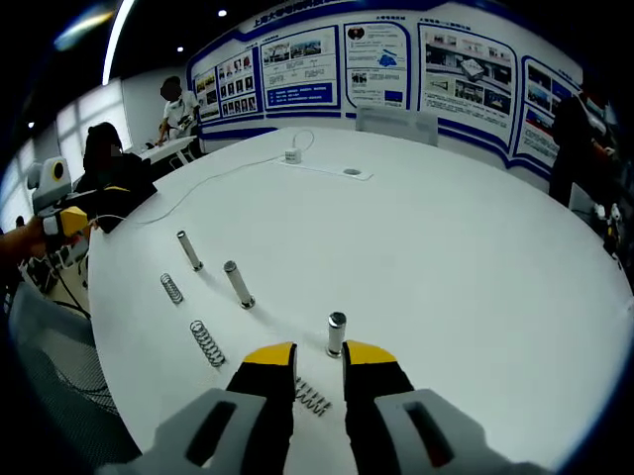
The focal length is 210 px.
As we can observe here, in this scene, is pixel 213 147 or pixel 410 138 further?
pixel 213 147

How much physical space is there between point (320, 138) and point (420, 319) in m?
0.823

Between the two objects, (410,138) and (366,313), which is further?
(410,138)

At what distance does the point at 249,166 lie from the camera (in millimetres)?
547

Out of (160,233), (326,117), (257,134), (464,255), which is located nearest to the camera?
(464,255)

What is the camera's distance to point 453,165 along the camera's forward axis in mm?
558

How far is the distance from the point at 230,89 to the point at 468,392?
3.862 m

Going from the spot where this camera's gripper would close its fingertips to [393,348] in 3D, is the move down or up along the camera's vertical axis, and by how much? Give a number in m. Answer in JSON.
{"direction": "down", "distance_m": 0.030}

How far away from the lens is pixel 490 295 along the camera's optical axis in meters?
0.188

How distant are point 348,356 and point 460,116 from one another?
2.113 m

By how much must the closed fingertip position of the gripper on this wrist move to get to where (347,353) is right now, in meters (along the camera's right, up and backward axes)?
(0.009, 0.009, 0.034)

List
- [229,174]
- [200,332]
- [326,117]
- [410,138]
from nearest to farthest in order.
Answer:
[200,332] < [229,174] < [410,138] < [326,117]

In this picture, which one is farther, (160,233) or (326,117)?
(326,117)

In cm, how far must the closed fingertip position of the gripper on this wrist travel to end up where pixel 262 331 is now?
8.3

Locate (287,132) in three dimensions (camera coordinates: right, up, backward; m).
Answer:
(-0.171, 0.592, -0.968)

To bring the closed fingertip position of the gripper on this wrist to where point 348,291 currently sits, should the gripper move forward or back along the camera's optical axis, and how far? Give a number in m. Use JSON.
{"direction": "forward", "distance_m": 0.088}

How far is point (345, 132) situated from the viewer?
0.923m

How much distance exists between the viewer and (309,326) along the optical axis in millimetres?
184

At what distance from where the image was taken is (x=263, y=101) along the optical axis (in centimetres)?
233.7

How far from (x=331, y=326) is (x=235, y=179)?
18.39 inches

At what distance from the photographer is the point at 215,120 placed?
306.9 cm

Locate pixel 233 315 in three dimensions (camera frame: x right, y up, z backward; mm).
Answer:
(-89, -71, -193)

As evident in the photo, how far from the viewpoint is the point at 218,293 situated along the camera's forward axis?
214 mm

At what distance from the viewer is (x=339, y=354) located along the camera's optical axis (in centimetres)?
15.9

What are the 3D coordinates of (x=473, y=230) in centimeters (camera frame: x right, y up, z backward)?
(26.0, 2.6, -28.8)

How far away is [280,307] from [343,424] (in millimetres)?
127

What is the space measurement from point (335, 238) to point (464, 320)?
0.191m
